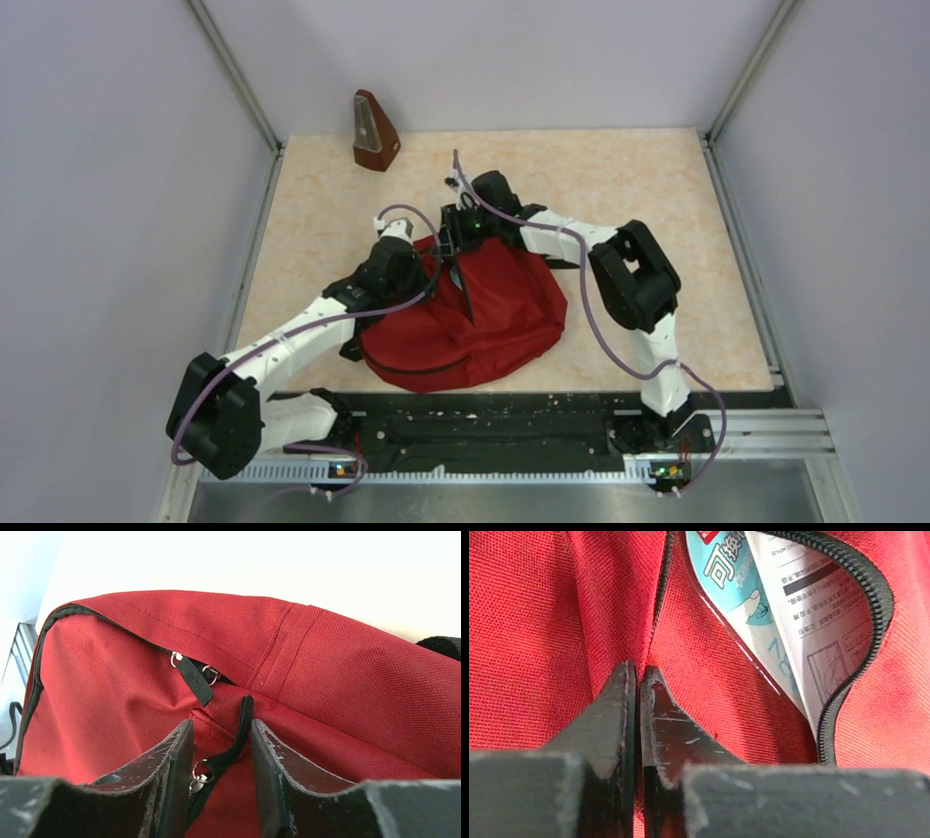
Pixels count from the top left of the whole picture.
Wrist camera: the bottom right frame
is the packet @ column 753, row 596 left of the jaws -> no
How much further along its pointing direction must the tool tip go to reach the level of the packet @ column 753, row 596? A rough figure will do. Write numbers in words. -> thirty-seven millimetres
